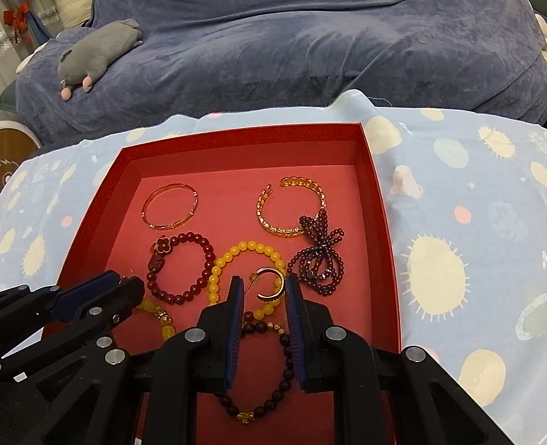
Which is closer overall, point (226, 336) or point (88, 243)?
point (226, 336)

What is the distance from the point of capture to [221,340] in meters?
0.079

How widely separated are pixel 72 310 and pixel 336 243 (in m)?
0.188

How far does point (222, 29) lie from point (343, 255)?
93.6 centimetres

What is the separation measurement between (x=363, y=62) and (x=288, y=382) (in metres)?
0.740

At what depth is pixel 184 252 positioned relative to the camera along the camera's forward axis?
0.215 m

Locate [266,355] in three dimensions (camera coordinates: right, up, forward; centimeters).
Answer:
(-0.4, -8.8, 16.0)

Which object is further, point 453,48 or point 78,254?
point 453,48

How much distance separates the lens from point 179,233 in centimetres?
22.6

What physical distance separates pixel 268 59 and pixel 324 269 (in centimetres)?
65.6

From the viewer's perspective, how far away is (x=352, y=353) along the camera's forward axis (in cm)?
6.9

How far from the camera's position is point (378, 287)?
0.517ft

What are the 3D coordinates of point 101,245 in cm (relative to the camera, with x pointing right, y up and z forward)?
(-16.2, -2.2, 21.1)

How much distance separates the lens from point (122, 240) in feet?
0.757

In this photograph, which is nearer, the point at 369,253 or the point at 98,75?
the point at 369,253

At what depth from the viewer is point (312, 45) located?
0.598m

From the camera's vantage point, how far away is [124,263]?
0.215 meters
